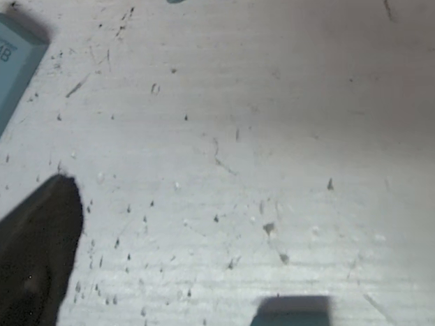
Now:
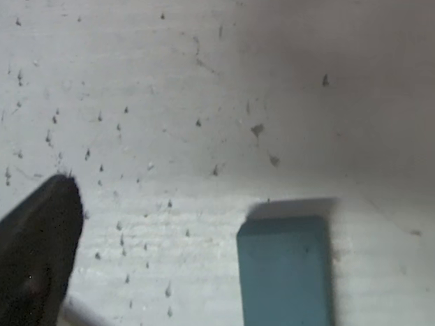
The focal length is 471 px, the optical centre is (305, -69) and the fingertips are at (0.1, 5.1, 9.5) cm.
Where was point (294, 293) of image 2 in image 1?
out of view
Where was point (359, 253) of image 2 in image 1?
out of view
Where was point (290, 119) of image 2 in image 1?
[298, 219]
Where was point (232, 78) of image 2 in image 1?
[247, 178]
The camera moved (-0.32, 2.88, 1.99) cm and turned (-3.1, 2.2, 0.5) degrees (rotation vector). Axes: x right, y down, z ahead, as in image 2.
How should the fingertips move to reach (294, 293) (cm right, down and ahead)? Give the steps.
Same point in image 1: out of view, so can't triangulate
Depth ≈ 12.9 cm
Right of the camera ≈ -0.3 cm
Down from the camera ≈ 9.3 cm
From the fingertips = (right, down, depth) - fingertips = (-0.3, 9.3, 12.9) - (0.1, 5.1, 9.5) = (-0.4, 4.2, 3.4) cm
Between the fingers? no
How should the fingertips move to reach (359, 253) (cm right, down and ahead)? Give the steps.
Same point in image 1: out of view, so can't triangulate
Depth ≈ 13.8 cm
Right of the camera ≈ 1.6 cm
Down from the camera ≈ 8.8 cm
From the fingertips = (right, down, depth) - fingertips = (1.6, 8.8, 13.8) - (0.1, 5.1, 9.5) = (1.5, 3.7, 4.3) cm
Between the fingers? no
